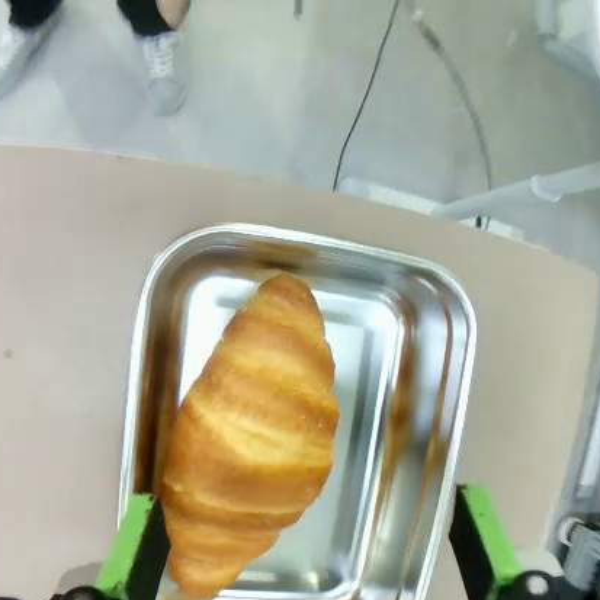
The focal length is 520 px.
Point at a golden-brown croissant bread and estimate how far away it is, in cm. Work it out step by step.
Location: (254, 429)
Endpoints: (183, 402), (323, 485)
Size in pixels = sqrt((323 - 183)**2 + (485 - 402)**2) = 163 px
Actual size ~ 6.4 cm
Depth = focal length * actual size / size in pixels = 520 * 6.4 / 163 = 20.4 cm
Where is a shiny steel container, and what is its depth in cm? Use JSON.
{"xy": [442, 334], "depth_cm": 21.0}
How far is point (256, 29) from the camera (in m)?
1.065
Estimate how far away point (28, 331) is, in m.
0.219
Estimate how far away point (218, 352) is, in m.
0.198
